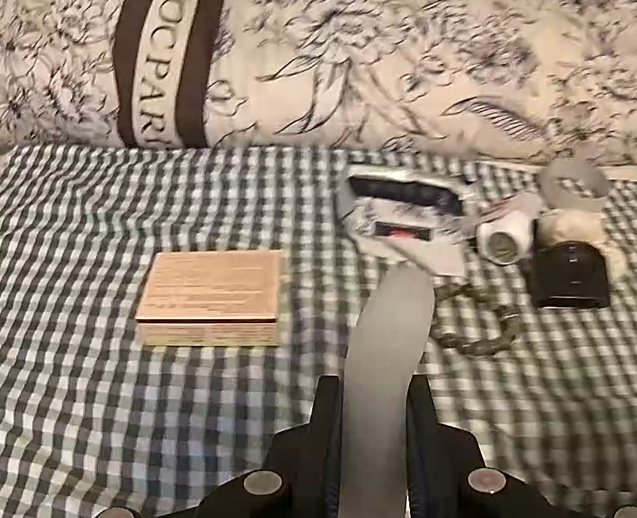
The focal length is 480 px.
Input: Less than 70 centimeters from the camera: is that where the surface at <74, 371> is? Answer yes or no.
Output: yes
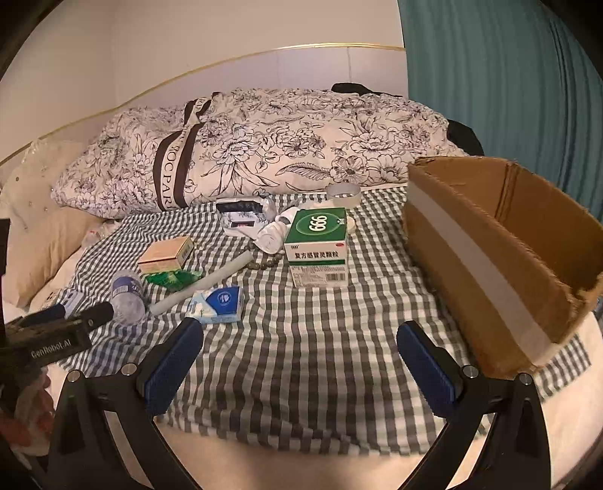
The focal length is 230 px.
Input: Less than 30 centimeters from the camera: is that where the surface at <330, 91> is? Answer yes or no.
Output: no
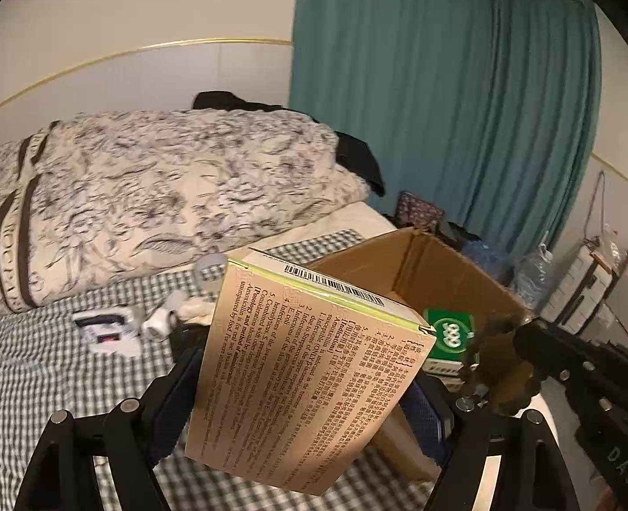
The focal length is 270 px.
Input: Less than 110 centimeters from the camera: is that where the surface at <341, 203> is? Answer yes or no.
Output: yes
